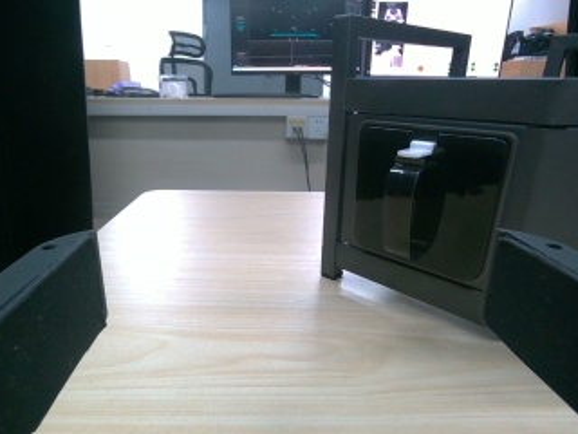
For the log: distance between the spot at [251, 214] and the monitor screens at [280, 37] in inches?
66.6
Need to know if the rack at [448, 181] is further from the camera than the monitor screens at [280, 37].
no
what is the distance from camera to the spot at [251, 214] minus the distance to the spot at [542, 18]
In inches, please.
-71.7
